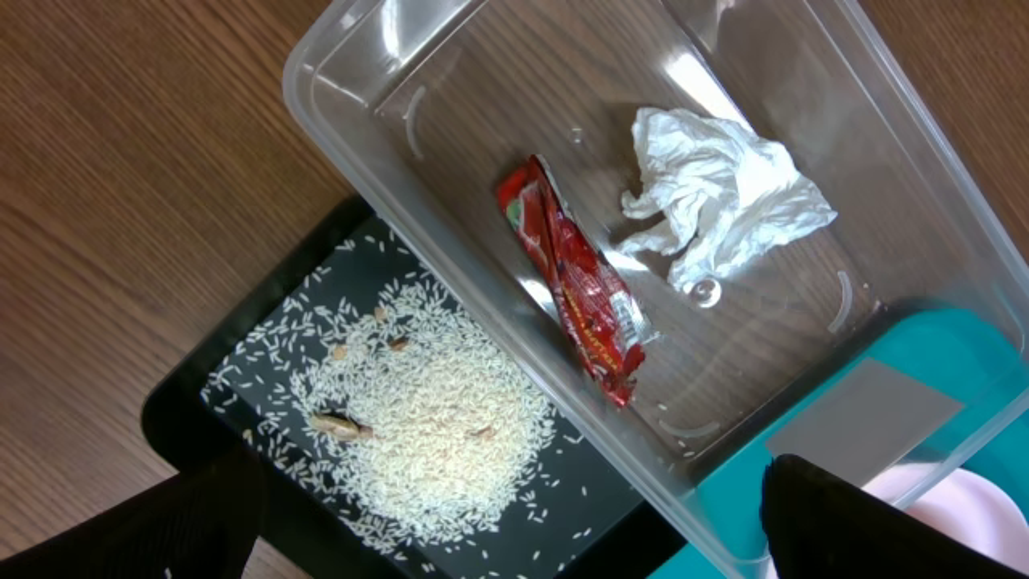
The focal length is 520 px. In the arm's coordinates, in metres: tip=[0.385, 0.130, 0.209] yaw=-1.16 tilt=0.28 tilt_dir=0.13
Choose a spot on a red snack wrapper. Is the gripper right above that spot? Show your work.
Red snack wrapper: pixel (605, 324)
Going straight down, the gripper lands at: (491, 320)
Offset right in the picture ≈ 0.063 m
Offset up in the picture ≈ -0.018 m
Picture right, in the arm's axes = (cos(yaw), sin(yaw)) = (cos(-1.16), sin(-1.16)) = (0.399, -0.917)
Picture up, in the arm's axes = (-sin(yaw), cos(yaw)) = (0.917, 0.399)
Move = offset right · picture right + offset up · picture up = 0.063 · (0.399, -0.917) + (-0.018) · (0.917, 0.399) = (0.009, -0.065) m
Goal = tip + move = (0.385, 0.130) + (0.009, -0.065) = (0.394, 0.065) m
Length of the move = √(0.009² + (-0.065)²) = 0.066 m
Lined up (within 0.02 m)? 0.066 ≥ 0.02, so no
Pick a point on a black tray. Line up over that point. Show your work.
Black tray: pixel (190, 436)
Going straight down, the gripper lands at: (491, 320)
Offset right in the picture ≈ -0.168 m
Offset up in the picture ≈ -0.086 m
Picture right, in the arm's axes = (cos(yaw), sin(yaw)) = (cos(-1.16), sin(-1.16)) = (0.399, -0.917)
Picture up, in the arm's axes = (-sin(yaw), cos(yaw)) = (0.917, 0.399)
Move = offset right · picture right + offset up · picture up = -0.168 · (0.399, -0.917) + (-0.086) · (0.917, 0.399) = (-0.146, 0.120) m
Goal = tip + move = (0.385, 0.130) + (-0.146, 0.120) = (0.239, 0.250) m
Length of the move = √((-0.146)² + 0.120²) = 0.189 m
Lined up already (within 0.02 m)? 0.189 ≥ 0.02, so no
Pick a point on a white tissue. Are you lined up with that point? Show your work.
White tissue: pixel (730, 192)
Going straight down, the gripper lands at: (491, 320)
Offset right in the picture ≈ 0.113 m
Offset up in the picture ≈ 0.053 m
Picture right, in the arm's axes = (cos(yaw), sin(yaw)) = (cos(-1.16), sin(-1.16)) = (0.399, -0.917)
Picture up, in the arm's axes = (-sin(yaw), cos(yaw)) = (0.917, 0.399)
Move = offset right · picture right + offset up · picture up = 0.113 · (0.399, -0.917) + 0.053 · (0.917, 0.399) = (0.094, -0.082) m
Goal = tip + move = (0.385, 0.130) + (0.094, -0.082) = (0.479, 0.048) m
Length of the move = √(0.094² + (-0.082)²) = 0.125 m
Lined up (within 0.02 m)? 0.125 ≥ 0.02, so no
